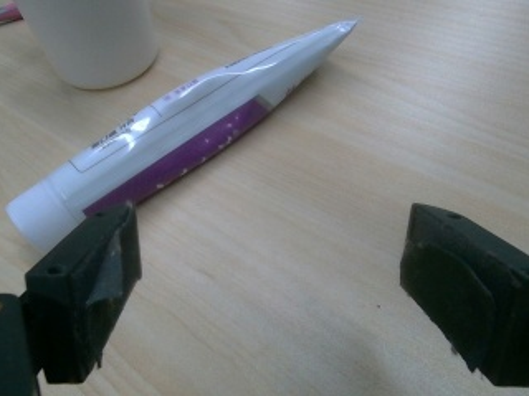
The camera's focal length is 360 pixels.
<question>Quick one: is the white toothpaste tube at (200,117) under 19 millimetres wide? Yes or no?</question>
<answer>No</answer>
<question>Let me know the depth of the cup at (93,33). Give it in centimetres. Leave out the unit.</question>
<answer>20</answer>
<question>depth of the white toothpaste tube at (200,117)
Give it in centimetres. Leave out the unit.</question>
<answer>17</answer>
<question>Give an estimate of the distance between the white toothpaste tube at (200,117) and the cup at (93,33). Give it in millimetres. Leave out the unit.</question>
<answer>86</answer>
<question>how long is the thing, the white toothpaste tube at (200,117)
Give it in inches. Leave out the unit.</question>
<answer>7</answer>
